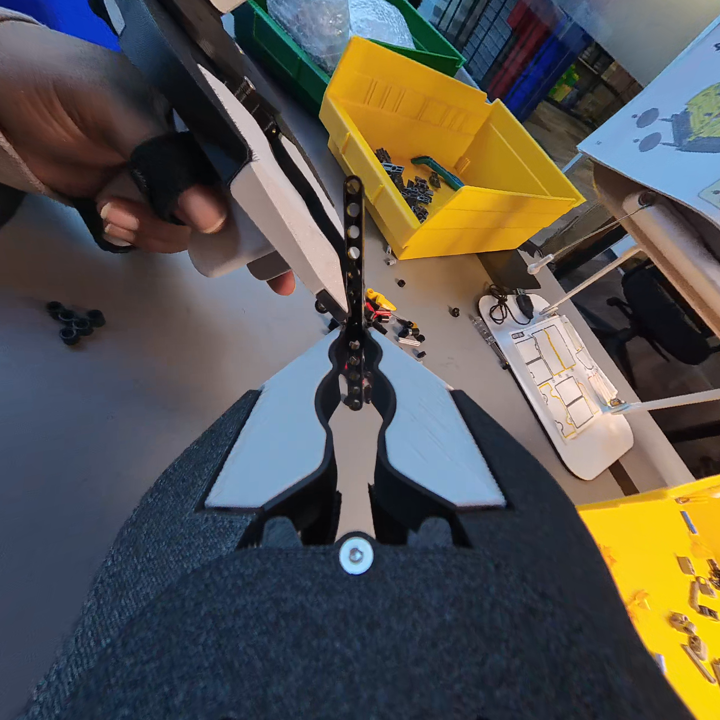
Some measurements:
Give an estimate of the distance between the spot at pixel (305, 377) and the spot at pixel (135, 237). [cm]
13.4
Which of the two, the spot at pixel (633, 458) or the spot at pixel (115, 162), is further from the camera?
spot at pixel (633, 458)
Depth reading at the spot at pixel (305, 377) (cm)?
10.0
